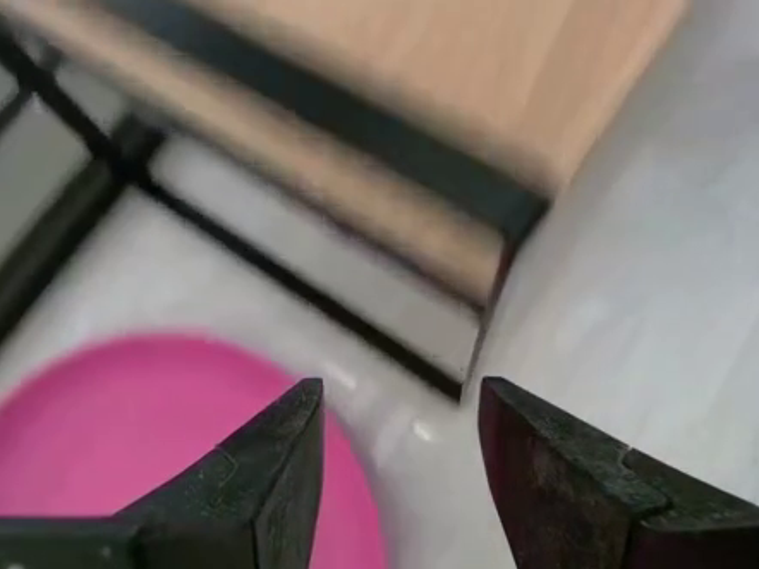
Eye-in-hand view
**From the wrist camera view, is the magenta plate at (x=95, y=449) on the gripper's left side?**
Yes.

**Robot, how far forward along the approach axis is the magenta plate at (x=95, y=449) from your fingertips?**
~117 mm.

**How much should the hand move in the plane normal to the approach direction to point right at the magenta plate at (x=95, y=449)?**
128 mm left, then 87 mm down.

